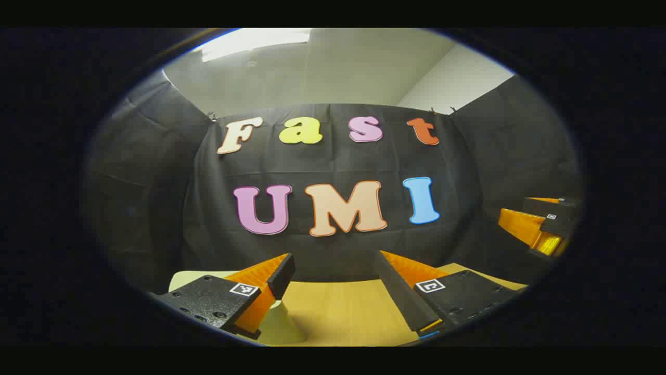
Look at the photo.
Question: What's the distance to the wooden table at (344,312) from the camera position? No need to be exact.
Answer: 51 cm

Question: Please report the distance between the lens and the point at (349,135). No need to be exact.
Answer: 86 cm

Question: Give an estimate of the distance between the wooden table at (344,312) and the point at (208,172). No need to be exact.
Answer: 110 cm

